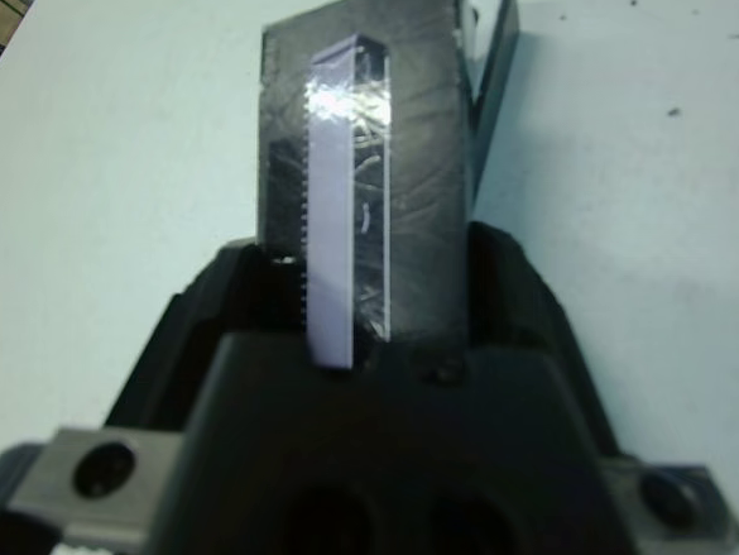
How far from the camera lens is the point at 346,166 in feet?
0.311

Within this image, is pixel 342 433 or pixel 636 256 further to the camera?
pixel 636 256

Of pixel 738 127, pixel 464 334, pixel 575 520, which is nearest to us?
pixel 575 520

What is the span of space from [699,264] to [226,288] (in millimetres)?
123

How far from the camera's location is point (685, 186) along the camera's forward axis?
0.107 meters

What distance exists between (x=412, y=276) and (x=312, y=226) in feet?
0.098

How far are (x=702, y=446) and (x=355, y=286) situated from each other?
0.308 feet

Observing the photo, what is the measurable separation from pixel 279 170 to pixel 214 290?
1.59 inches

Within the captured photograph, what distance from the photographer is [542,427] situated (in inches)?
1.95

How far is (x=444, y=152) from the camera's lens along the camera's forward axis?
0.087 metres

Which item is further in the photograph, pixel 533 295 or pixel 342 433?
pixel 533 295

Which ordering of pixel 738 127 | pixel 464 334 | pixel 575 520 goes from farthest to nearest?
1. pixel 738 127
2. pixel 464 334
3. pixel 575 520

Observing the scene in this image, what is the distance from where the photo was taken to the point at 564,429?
0.163 feet

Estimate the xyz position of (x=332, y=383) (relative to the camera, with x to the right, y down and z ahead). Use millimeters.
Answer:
(-5, 15, 52)

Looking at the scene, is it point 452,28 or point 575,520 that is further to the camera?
point 452,28

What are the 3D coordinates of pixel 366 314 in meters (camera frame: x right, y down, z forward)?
(-0.001, 0.009, 0.089)

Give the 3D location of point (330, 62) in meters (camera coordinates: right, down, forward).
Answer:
(-0.011, -0.059, 0.101)

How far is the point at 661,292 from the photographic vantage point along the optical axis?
103 mm

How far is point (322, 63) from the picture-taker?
0.102 metres

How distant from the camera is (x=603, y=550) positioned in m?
0.039

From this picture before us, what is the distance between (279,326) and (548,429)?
0.222 feet

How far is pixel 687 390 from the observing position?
0.312ft
